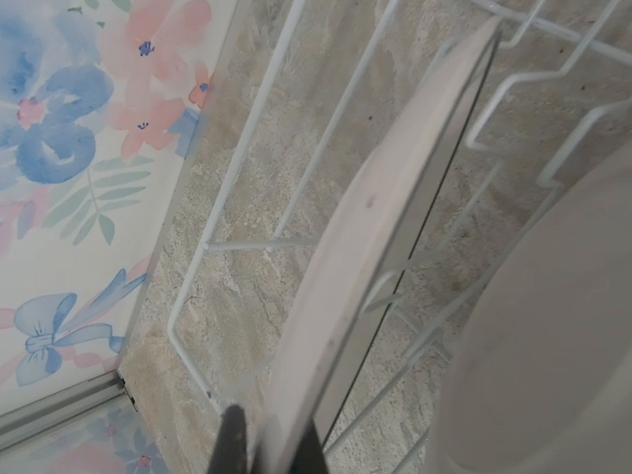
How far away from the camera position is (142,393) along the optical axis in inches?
18.88

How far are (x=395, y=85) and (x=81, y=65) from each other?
0.751 feet

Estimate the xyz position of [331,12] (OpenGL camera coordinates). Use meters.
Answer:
(0.010, 0.142, -0.265)

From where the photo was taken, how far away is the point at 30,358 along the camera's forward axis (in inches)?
16.82

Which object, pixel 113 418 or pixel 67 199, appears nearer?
pixel 67 199

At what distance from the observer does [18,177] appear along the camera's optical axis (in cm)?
29.0

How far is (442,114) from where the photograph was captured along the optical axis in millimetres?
75

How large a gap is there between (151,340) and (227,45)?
12.43 inches

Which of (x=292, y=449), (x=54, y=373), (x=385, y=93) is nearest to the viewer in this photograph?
(x=292, y=449)

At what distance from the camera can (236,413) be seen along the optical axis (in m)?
0.091

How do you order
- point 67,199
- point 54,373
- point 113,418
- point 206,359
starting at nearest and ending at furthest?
point 67,199 < point 206,359 < point 54,373 < point 113,418

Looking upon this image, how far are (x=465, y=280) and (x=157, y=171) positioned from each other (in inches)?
11.62

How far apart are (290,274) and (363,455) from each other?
126 mm

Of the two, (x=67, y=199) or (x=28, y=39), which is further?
(x=67, y=199)

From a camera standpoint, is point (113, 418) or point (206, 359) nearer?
point (206, 359)

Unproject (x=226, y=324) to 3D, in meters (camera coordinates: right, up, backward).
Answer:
(-0.085, -0.075, -0.372)

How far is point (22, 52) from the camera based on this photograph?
9.41 inches

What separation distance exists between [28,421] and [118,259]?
23.1 centimetres

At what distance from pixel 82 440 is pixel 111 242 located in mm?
278

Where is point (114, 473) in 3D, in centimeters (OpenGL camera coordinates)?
(-26.0, -28.0, -50.5)

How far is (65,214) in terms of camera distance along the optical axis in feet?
1.129

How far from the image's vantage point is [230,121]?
33.4cm

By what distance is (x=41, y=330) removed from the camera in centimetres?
41.4
